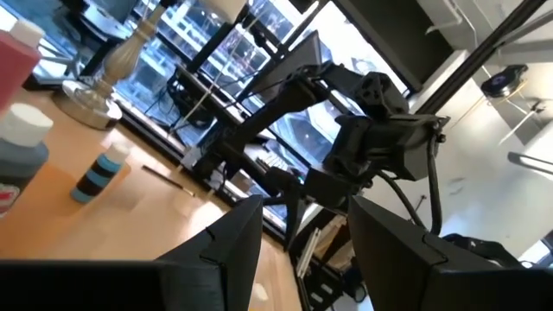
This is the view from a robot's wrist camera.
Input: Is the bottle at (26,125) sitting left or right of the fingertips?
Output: Left
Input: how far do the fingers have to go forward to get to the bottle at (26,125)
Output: 4.2 inches
